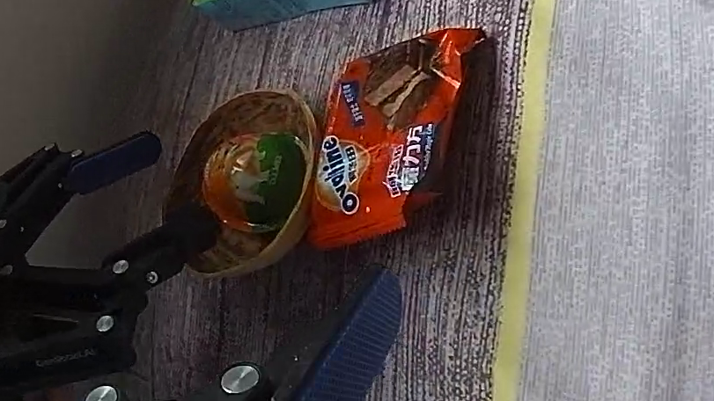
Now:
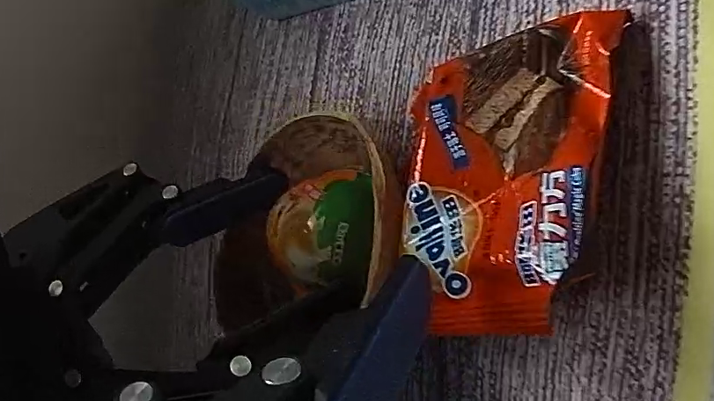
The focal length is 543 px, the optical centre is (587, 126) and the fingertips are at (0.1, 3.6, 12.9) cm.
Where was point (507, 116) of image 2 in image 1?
[392, 95]
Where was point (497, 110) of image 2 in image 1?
[386, 91]
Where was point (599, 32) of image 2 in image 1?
[457, 41]
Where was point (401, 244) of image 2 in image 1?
[317, 177]
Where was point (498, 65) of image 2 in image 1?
[389, 62]
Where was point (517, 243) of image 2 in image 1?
[389, 170]
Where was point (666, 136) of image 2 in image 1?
[501, 115]
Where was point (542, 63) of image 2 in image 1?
[419, 62]
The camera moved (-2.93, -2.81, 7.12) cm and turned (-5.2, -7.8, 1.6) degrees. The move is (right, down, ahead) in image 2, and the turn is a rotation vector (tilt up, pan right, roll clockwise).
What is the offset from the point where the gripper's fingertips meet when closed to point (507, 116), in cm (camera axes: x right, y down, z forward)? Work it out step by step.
Match in image 1: (392, 95)
Lens distortion: small
With the camera's turn undone = (392, 95) rotated by (5.2, 7.8, -1.6) degrees = (469, 52)
Disparity in y = 52 - 116 = -64 px
Pixels from centre = 52 - 126 = -74 px
Depth = (focal length · move down - pixels from centre · move ahead) / disparity = (543 · (-2.81) - (-74) · 7.12) / (-64) = (-1525.83 - (-526.88)) / (-64) = -998.95 / (-64) = 15.6 cm
Right of the camera = (x - centre x) · depth / focal length = (507 - 587) · 15.6 / 543 = -2.3 cm
Down from the camera = (y - centre y) · depth / focal length = (116 - 126) · 15.6 / 543 = -0.3 cm
Offset = (right, down, depth) - fingertips = (-2.3, -0.3, 15.6) - (0.1, 3.6, 12.9) = (-2.4, -3.9, 2.7) cm
Between the fingers? no
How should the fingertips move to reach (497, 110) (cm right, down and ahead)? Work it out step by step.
Match in image 1: (386, 91)
Lens distortion: small
With the camera's turn undone = (386, 91) rotated by (5.2, 7.8, -1.6) degrees = (464, 48)
Disparity in y = 48 - 110 = -62 px
Pixels from centre = 48 - 126 = -78 px
Depth = (focal length · move down - pixels from centre · move ahead) / disparity = (543 · (-2.81) - (-78) · 7.12) / (-62) = (-1525.83 - (-555.36)) / (-62) = -970.47 / (-62) = 15.7 cm
Right of the camera = (x - centre x) · depth / focal length = (497 - 587) · 15.7 / 543 = -2.6 cm
Down from the camera = (y - centre y) · depth / focal length = (110 - 126) · 15.7 / 543 = -0.5 cm
Offset = (right, down, depth) - fingertips = (-2.6, -0.5, 15.7) - (0.1, 3.6, 12.9) = (-2.7, -4.1, 2.8) cm
Between the fingers? no
